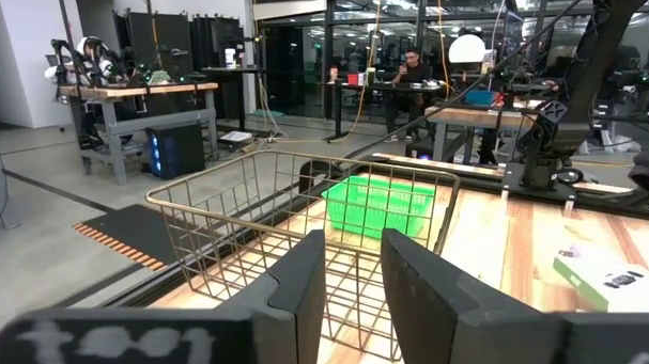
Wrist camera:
| the point at [321, 185] depth from viewpoint | 69 centimeters |
| the point at [327, 280] camera depth | 42 centimeters |
| nearer the camera, the point at [391, 146] or the point at [123, 187] | The point at [123, 187] |
| farther-by the point at [292, 8] vs the point at [356, 145] | 85 centimeters |
| depth to the point at [140, 126] | 306 centimeters |
| the point at [140, 126] to the point at [292, 8] dist | 299 centimeters |
